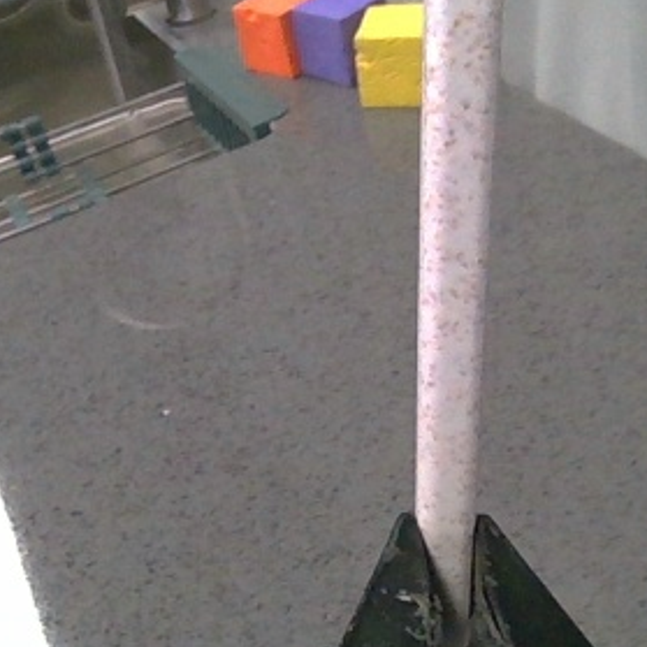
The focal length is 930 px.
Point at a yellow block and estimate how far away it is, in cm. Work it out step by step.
Location: (393, 33)
Endpoints: (389, 5), (389, 105)
Size in pixels = 105 − 5 = 100 px
Real size ≈ 7.9 cm
Depth = focal length × real size / size in pixels = 930 × 7.9 / 100 = 73.5 cm
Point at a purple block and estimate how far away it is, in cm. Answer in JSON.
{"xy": [325, 22], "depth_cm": 76.0}
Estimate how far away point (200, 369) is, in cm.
54.1
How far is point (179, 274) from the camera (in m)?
0.619
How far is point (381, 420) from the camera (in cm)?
48.6
